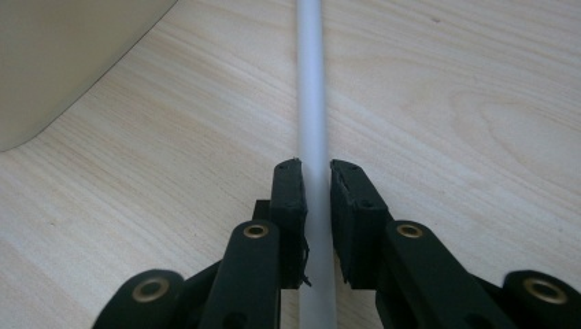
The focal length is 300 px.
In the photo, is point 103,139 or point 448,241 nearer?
point 448,241

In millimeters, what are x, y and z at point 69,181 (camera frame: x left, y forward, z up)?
(93, 125, -7)

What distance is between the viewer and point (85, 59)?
13.4cm

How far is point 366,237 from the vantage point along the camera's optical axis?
75 millimetres

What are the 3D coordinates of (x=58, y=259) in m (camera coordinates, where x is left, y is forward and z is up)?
(0.088, 0.112, -0.036)

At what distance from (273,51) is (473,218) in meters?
0.115

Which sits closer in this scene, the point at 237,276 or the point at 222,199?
the point at 237,276

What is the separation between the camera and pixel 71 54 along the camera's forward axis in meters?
0.128

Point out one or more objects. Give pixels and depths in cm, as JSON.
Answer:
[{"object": "white straw-like tube", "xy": [311, 88], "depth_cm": 12.4}]

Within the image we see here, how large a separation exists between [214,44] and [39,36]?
0.230ft

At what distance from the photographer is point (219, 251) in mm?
110

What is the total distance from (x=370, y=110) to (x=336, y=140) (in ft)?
0.080

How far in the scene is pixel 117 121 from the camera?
0.445ft

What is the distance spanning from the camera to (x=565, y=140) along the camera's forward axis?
0.122 meters

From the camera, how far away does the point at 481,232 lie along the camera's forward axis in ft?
0.357

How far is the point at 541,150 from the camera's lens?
0.121 metres

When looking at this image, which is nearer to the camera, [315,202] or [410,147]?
[315,202]

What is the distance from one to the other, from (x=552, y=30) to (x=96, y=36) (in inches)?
8.52
